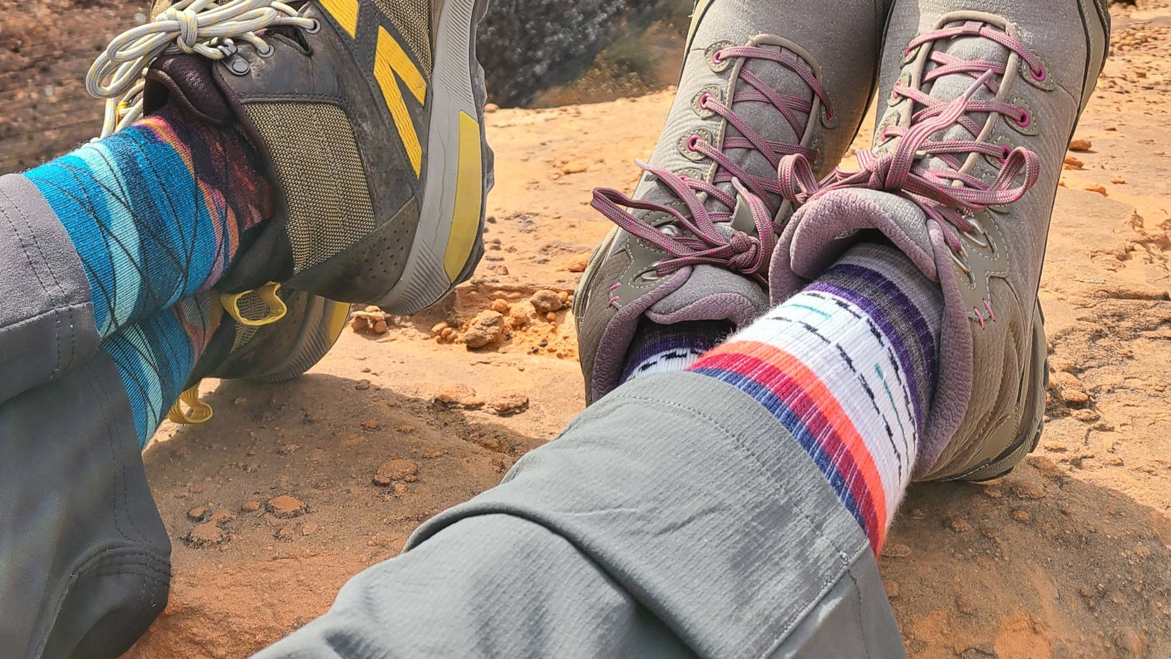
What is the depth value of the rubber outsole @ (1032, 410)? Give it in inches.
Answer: 20.5 inches
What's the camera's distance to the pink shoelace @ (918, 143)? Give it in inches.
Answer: 19.5 inches
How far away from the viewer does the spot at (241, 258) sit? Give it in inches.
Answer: 21.6 inches
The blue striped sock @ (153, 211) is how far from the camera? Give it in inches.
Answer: 19.5 inches
